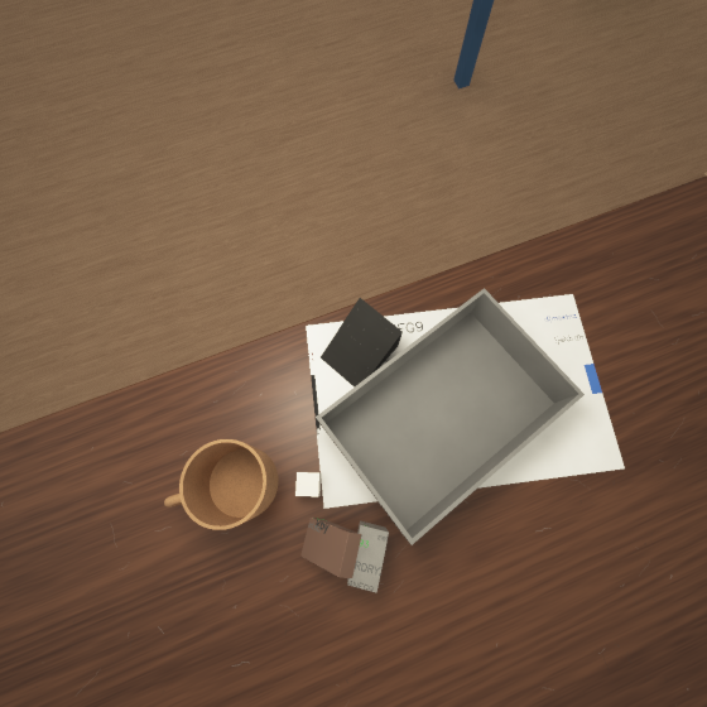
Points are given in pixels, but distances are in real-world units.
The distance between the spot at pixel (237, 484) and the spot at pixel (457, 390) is 31.0cm.
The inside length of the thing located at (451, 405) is 25.8cm.
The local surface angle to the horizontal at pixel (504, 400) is 0 degrees.
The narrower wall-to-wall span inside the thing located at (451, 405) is 16.5cm.
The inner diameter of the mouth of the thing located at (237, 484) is 8.7cm.
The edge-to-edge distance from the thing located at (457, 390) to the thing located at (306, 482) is 3.6cm.
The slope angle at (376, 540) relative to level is 0 degrees.
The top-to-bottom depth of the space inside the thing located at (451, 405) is 6.5cm.
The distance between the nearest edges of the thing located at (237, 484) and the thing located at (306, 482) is 2.6cm.
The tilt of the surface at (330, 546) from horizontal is 49 degrees.
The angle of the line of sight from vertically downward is 17 degrees.
